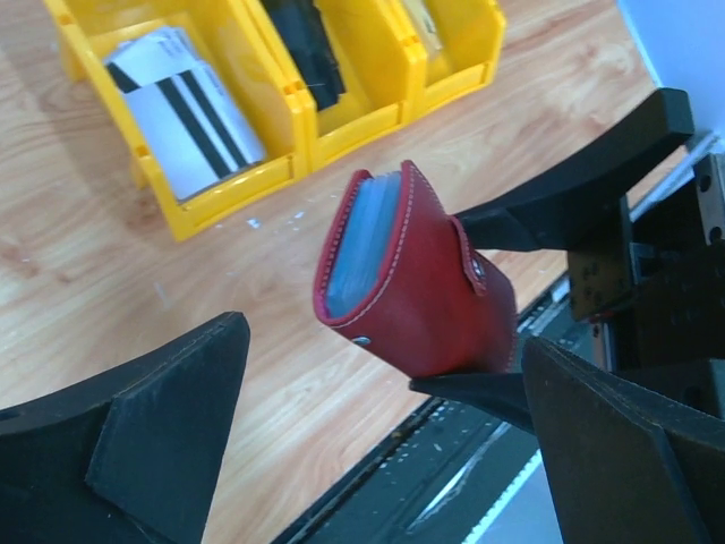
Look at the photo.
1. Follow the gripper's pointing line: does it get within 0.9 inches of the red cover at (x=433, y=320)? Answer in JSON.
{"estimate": false}
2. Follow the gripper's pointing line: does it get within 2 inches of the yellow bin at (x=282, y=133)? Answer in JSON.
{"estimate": false}
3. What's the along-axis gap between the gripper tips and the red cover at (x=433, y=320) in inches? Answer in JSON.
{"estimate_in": 1.0}
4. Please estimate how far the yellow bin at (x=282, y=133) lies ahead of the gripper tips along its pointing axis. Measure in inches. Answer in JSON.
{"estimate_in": 9.7}
